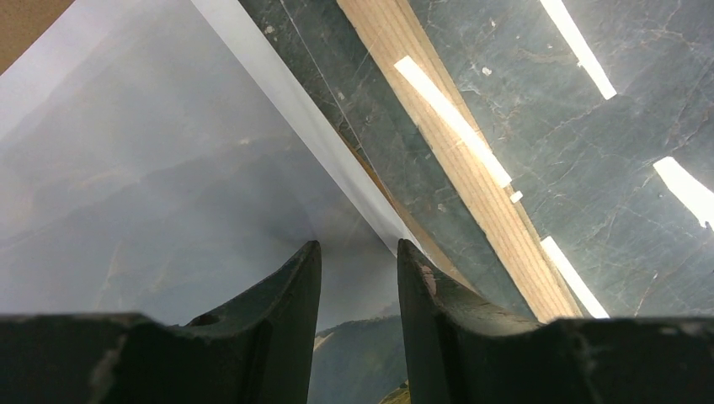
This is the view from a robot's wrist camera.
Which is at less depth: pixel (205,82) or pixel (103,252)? pixel (205,82)
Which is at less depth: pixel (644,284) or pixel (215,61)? pixel (215,61)
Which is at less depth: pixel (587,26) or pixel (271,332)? pixel (271,332)
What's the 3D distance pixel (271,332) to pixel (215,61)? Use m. roughly 0.10 m
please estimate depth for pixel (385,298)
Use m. roughly 0.17 m
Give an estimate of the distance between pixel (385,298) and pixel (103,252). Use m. roughly 0.12 m
